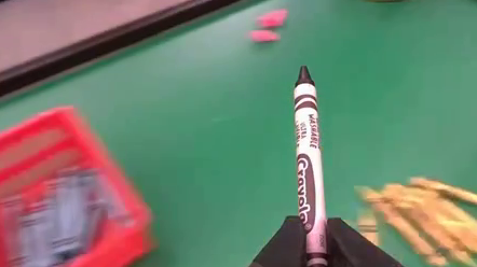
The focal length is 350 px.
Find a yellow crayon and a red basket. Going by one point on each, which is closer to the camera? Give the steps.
Yellow crayon: pixel (370, 195), depth ≈ 32.0 cm
Red basket: pixel (1, 168), depth ≈ 28.8 cm
Compare the depths: 28.8 < 32.0
Answer: red basket
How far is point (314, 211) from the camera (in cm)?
10.3
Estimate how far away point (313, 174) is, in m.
0.109
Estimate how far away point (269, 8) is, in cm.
49.8
